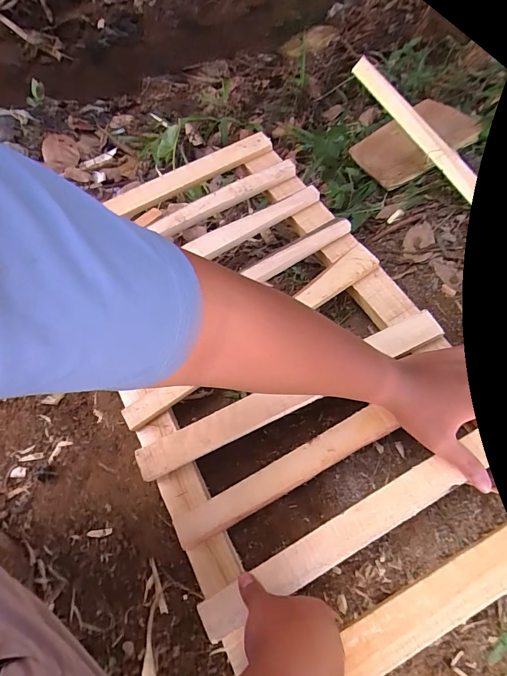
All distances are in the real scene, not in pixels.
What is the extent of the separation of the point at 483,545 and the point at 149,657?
14.89 inches

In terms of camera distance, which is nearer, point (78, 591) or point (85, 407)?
point (78, 591)

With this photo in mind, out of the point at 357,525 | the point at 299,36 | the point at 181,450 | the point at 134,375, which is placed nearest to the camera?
the point at 134,375

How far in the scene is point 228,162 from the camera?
2.189 ft

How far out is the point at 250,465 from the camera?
492mm

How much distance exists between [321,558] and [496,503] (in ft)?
0.71

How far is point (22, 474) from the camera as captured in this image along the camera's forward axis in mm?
531

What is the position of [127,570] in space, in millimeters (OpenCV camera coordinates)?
(-151, 277, 468)

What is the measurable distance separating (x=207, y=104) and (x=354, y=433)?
1.10 metres

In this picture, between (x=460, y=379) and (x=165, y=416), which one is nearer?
(x=460, y=379)

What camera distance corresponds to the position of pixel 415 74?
2.416 ft

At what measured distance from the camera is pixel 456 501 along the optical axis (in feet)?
1.46

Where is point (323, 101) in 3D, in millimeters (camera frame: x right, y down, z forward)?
(197, -665, 1104)

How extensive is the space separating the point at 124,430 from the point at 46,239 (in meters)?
0.42

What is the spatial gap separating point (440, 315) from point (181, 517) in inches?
16.87

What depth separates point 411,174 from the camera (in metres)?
0.68

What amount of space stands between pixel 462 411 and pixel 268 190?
1.446 ft

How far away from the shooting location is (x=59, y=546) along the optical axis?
1.613 ft

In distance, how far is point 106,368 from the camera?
7.80 inches

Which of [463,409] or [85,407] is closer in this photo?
[463,409]

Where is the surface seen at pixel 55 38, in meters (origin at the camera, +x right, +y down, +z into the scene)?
(-0.821, -1.242, 1.625)

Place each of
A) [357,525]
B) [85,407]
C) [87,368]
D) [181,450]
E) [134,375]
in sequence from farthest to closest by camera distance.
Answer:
[85,407] → [181,450] → [357,525] → [134,375] → [87,368]

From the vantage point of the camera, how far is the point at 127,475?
0.51 m
